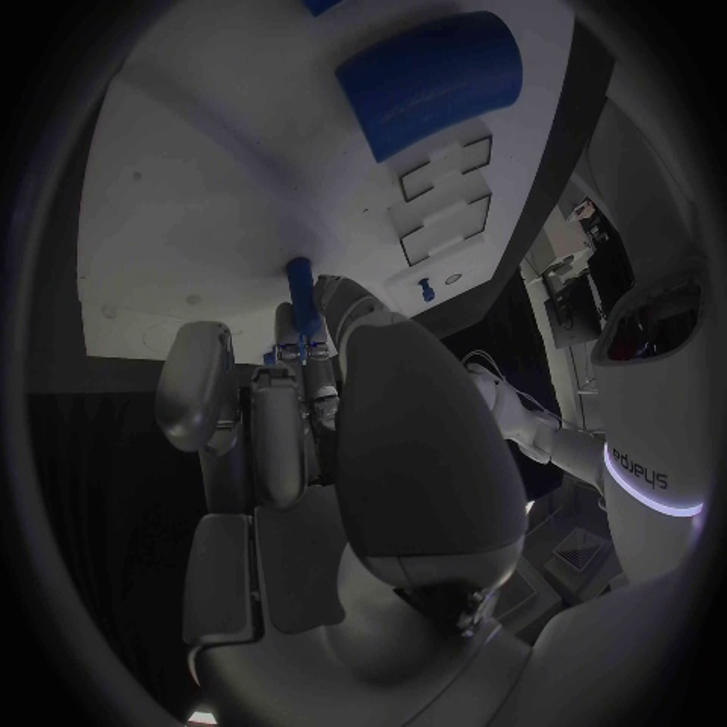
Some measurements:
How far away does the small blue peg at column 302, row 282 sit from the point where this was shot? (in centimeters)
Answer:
around 11.7 centimeters
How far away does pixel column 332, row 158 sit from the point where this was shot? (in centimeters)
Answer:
around 7.9 centimeters
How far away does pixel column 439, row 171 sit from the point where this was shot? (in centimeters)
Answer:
around 8.8 centimeters
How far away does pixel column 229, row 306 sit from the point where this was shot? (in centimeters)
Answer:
around 13.1 centimeters
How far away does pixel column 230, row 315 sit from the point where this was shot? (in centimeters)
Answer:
around 14.4 centimeters
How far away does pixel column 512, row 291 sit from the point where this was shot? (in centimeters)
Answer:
around 118.8 centimeters
